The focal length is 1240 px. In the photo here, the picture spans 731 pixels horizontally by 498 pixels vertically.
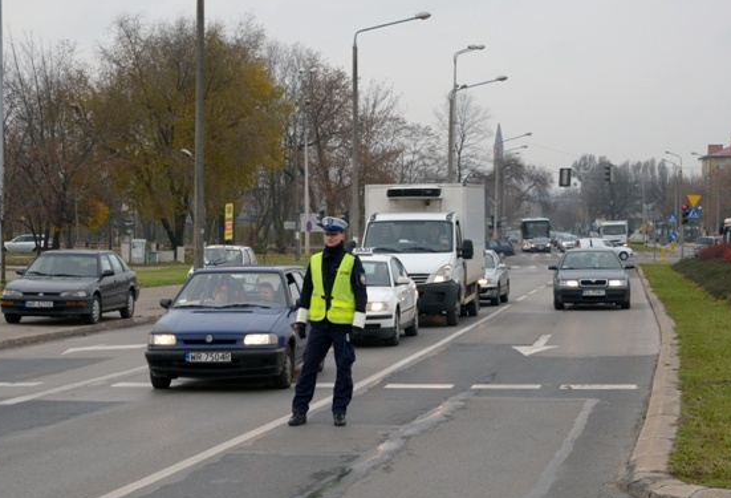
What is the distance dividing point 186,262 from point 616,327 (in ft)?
158

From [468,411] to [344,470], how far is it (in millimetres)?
3704

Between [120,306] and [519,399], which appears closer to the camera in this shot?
[519,399]

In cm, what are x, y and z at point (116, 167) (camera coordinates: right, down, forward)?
(-1287, -418, 6441)

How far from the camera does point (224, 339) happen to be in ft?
45.8

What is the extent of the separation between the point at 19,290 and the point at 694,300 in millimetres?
16563

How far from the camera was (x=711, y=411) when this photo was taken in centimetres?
1131

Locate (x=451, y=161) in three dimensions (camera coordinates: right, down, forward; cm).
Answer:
(364, -369, 5233)

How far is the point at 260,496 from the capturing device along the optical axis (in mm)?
8190

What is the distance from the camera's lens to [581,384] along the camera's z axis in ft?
49.1

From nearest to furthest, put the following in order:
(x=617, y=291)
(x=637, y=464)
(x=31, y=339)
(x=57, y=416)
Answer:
1. (x=637, y=464)
2. (x=57, y=416)
3. (x=31, y=339)
4. (x=617, y=291)

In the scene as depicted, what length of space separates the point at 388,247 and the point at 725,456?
17.5 m

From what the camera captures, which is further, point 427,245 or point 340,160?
point 340,160

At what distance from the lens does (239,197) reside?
71463 mm

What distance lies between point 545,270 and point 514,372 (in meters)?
51.0

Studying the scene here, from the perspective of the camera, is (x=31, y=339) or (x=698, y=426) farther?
(x=31, y=339)

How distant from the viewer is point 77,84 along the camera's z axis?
64097mm

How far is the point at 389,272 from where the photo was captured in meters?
21.4

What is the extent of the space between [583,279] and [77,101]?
3946cm

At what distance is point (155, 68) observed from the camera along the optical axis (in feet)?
219

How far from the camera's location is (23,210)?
4812 centimetres

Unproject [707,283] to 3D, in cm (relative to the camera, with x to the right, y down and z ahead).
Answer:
(1008, 102, 3635)

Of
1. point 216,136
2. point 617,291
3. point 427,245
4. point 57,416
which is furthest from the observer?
point 216,136
